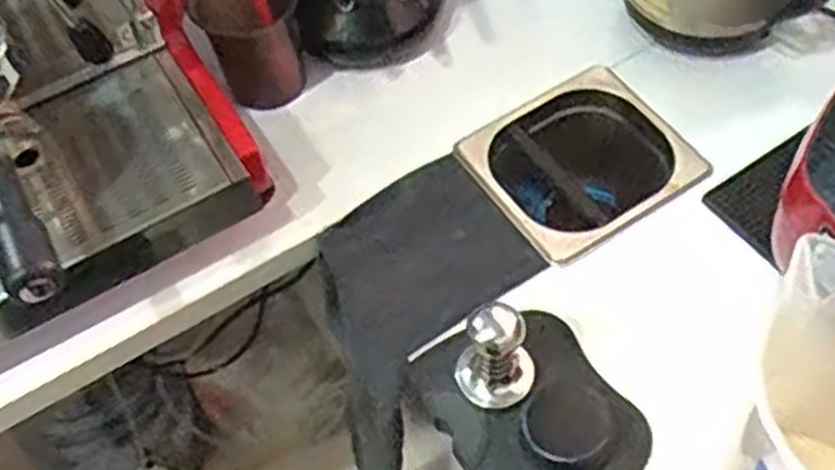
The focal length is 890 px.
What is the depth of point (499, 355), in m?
0.61
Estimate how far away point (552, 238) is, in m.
0.77
